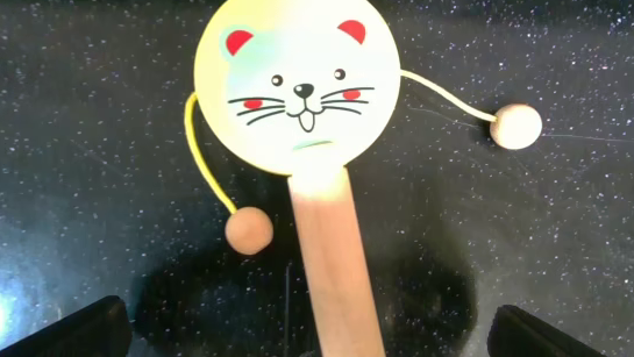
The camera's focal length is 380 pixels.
> Along the viewing direction, how far away is the spot at (433, 279) in centimeters? Use a full sentence.
Relative to the camera, the spot at (433, 279) sits at a depth of 10.4 cm.
> Is the spot at (604, 126) less than 25 cm out from the lens?
yep
> Please tell me the depth of the spot at (285, 249) as seen from the camera. Give it in centimeters. Use a full sentence.
The estimated depth of the spot at (285, 249) from the camera is 10.1 cm.
> So how far away from us is the spot at (121, 352) in this picture in centimeters? Use a full sentence.
Judging by eye, the spot at (121, 352) is 9.0 cm from the camera.
